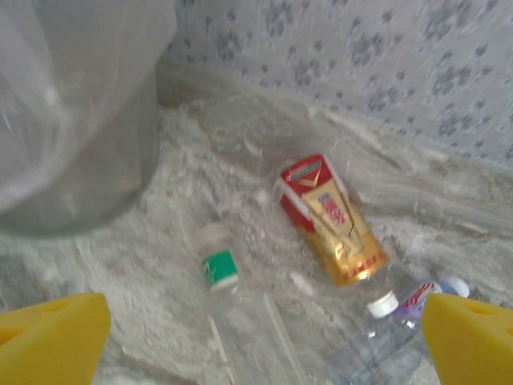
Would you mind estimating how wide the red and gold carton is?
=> 2.5 inches
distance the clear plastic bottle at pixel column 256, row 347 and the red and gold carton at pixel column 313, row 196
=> 6.5 inches
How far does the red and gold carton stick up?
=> 2.6 inches
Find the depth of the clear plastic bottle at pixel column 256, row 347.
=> 12.6 inches
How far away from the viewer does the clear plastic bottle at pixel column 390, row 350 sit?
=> 13.6 inches
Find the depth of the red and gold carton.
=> 13.1 inches
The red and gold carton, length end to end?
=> 5.4 inches
